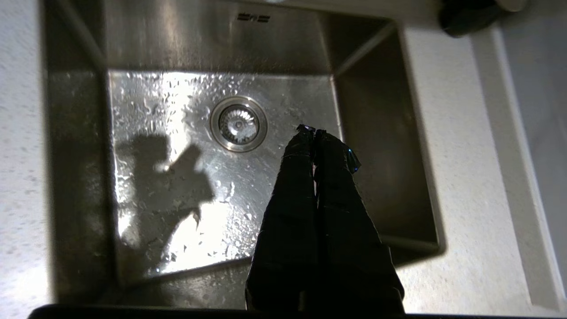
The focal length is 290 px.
Operator: Does the drain at column 239, row 123 stretch wider than 18 centimeters?
Robot: no
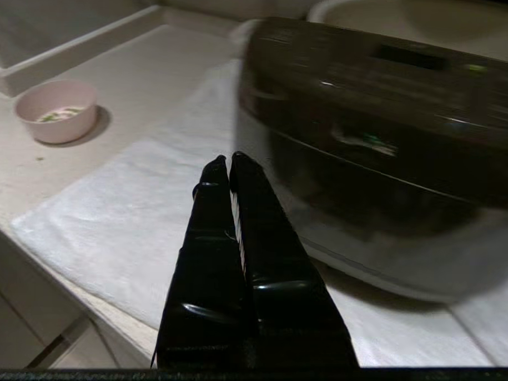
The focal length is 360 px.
Operator: Does the small pale pink bowl stretch wider than 20 centimeters?
Robot: no
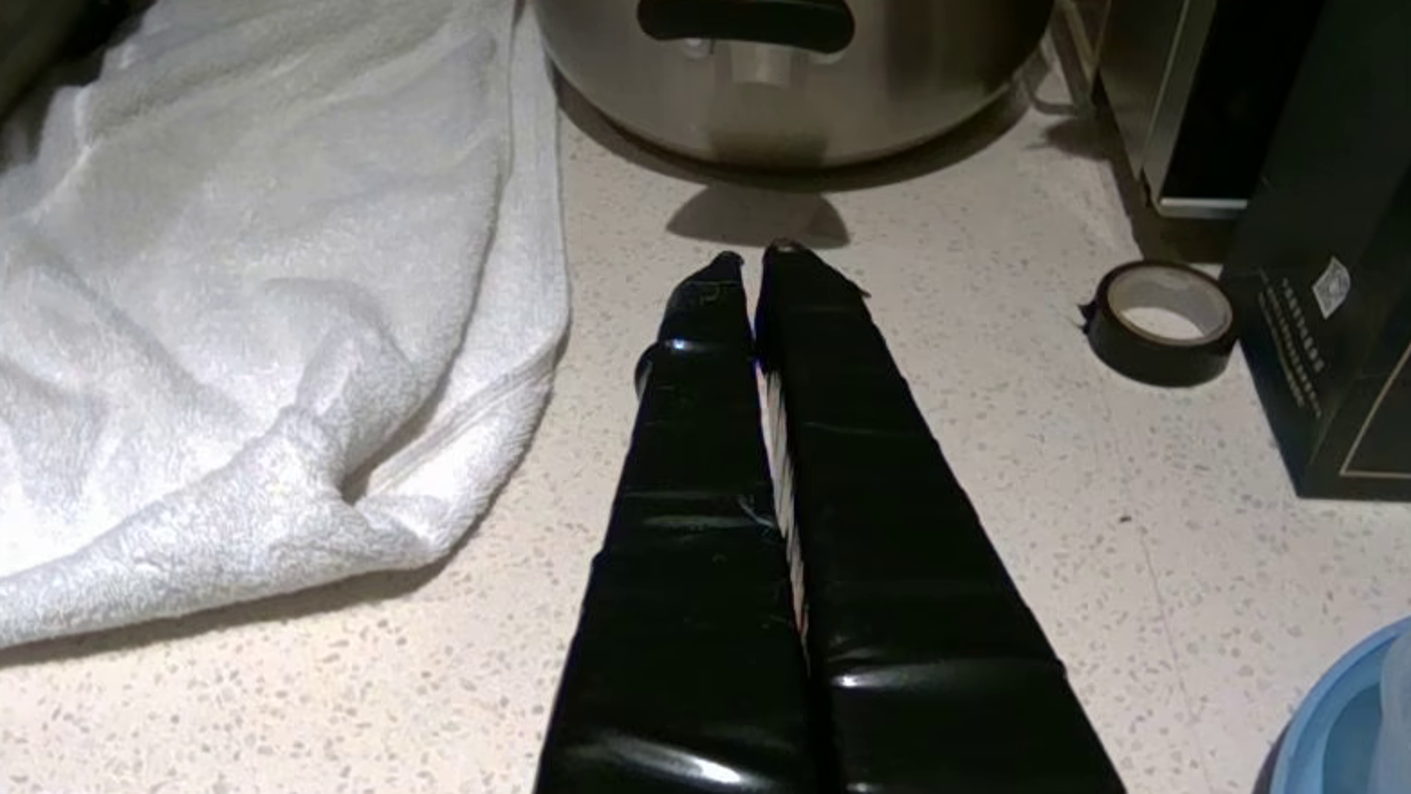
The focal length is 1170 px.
Operator: Does the tape roll stretch wider than 10 centimeters?
Robot: no
